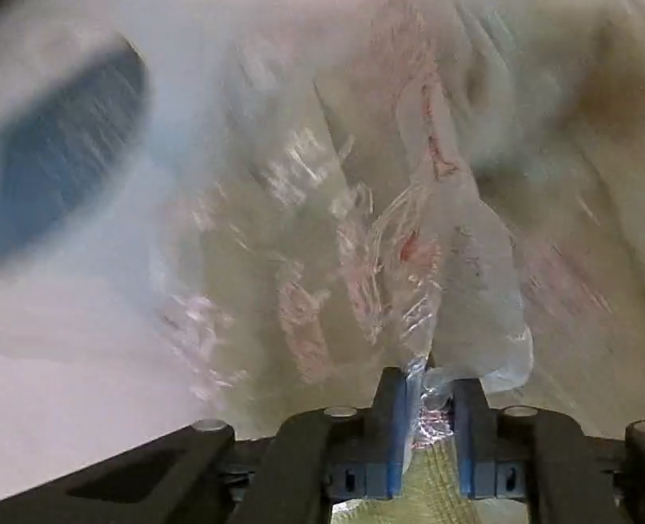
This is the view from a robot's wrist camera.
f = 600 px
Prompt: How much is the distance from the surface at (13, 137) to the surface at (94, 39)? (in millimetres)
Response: 97 mm

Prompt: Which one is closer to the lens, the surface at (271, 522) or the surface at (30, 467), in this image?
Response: The surface at (271, 522)

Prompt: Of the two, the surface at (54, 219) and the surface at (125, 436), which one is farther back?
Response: The surface at (54, 219)

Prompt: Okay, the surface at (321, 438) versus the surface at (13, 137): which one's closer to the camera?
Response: The surface at (321, 438)

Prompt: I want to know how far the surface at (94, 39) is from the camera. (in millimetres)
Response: 382 mm

